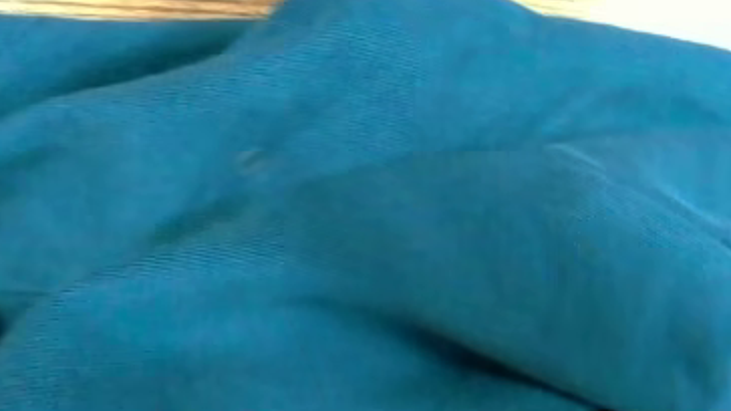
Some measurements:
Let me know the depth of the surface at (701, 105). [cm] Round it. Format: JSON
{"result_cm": 21}
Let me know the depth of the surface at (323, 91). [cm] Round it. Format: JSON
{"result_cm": 16}
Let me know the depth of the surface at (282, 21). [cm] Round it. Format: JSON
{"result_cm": 16}
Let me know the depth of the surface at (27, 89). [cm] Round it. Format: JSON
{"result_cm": 17}
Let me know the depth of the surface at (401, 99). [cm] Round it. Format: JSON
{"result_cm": 16}
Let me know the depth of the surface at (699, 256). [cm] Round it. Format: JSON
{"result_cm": 16}
